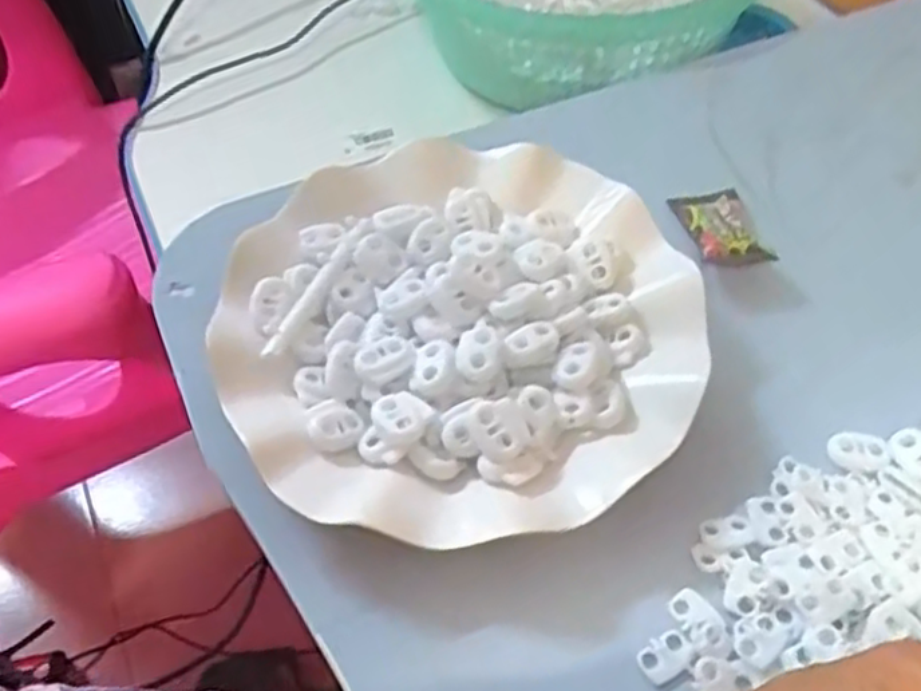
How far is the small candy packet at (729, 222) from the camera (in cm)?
38.4
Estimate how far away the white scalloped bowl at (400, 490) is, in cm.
34.0
